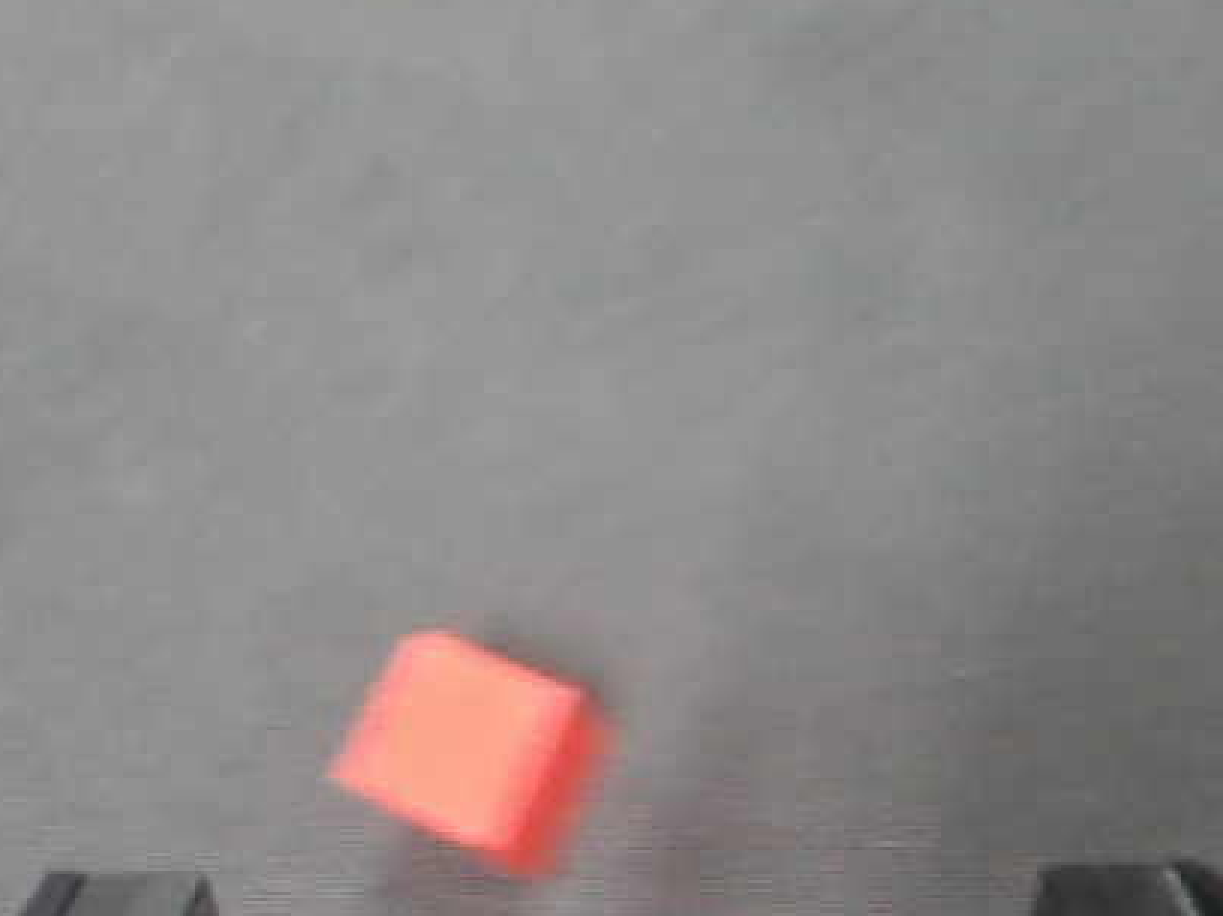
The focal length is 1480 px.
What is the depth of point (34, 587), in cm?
36.2
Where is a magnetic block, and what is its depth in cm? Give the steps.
Position in the image: (473, 746)
Edges: (435, 832), (522, 664)
Apparent span = sqrt((522 - 435)^2 + (832 - 664)^2) = 189 px
Real span: about 3.7 cm
Depth = focal length * real span / apparent span = 1480 * 3.7 / 189 = 29.0 cm
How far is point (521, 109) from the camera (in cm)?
39.2
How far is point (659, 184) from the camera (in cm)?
37.4
